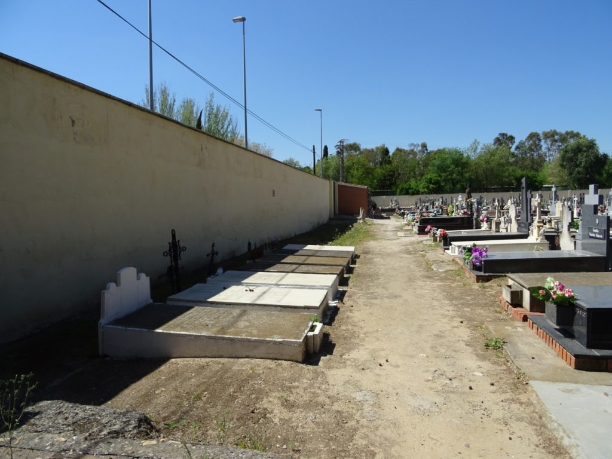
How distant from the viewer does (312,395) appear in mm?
3430

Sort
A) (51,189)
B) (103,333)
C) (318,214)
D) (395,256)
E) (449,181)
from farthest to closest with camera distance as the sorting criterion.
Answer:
(449,181)
(318,214)
(395,256)
(51,189)
(103,333)

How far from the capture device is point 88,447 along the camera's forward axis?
2018 millimetres

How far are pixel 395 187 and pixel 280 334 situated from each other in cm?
6507

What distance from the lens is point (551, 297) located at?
4570mm

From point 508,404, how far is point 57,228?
5405mm

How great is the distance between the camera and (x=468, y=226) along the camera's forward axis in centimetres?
1816

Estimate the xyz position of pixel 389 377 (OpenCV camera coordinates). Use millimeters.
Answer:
(800, 1410, 3859)

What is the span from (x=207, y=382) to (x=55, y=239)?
308cm

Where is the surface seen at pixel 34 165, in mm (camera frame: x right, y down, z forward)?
(-3263, -773, 4875)

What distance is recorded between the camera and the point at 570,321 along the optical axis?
4477mm

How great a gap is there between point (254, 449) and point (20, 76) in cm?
489

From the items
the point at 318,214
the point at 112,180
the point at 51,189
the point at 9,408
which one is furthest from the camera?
the point at 318,214

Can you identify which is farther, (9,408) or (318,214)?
(318,214)

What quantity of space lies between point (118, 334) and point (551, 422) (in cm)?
398

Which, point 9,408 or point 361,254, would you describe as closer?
point 9,408

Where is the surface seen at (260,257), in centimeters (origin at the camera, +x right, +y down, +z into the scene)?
(-110, 67, 972)

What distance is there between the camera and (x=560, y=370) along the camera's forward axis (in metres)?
3.89

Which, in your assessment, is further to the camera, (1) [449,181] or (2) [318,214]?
(1) [449,181]

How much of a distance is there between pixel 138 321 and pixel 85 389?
3.34ft

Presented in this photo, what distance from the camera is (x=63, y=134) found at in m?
5.36

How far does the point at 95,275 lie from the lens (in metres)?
5.92

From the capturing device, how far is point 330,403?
3311 millimetres
